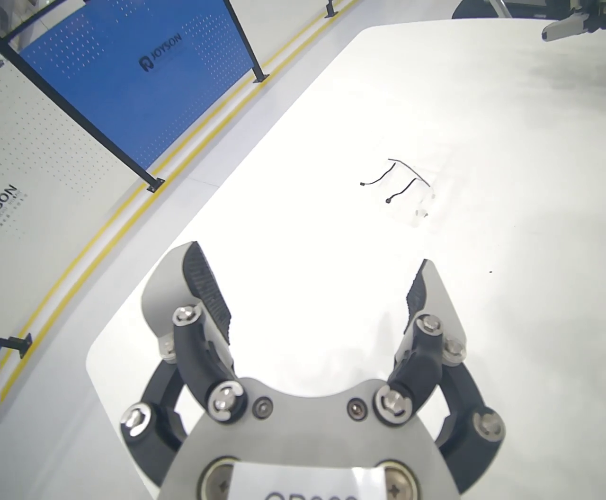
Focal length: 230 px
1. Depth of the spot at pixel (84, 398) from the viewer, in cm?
105.7
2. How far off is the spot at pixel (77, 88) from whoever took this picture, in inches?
47.9
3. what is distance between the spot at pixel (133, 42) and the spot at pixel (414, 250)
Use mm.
2121
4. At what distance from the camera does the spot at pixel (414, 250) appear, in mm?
247
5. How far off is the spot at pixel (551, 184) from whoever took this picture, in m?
0.223
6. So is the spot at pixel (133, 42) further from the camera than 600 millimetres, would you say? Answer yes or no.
Yes
